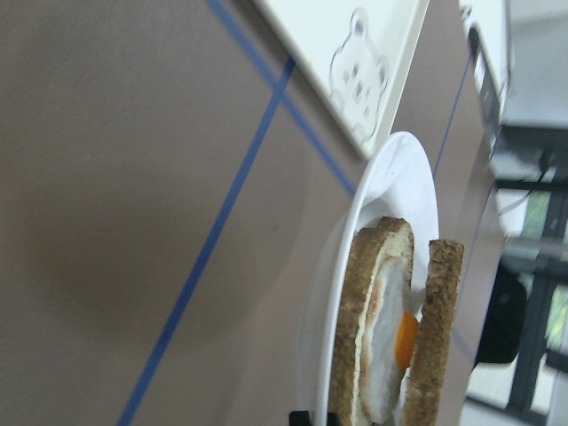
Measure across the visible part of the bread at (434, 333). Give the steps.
Physical span ≈ 1.7 cm
Edge pixels: (419, 331), (450, 336)
Apparent span = √((450 − 419)² + (336 − 331)²) = 31 px
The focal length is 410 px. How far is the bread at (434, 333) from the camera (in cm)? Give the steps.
Depth = focal length × physical span / apparent span = 410 × 1.7 / 31 = 22.5 cm
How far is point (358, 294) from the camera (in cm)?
19.6
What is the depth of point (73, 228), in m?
0.213
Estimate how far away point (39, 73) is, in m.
0.191
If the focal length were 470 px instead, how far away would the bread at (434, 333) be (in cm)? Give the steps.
Depth = focal length × physical span / apparent span = 470 × 1.7 / 31 = 25.8 cm
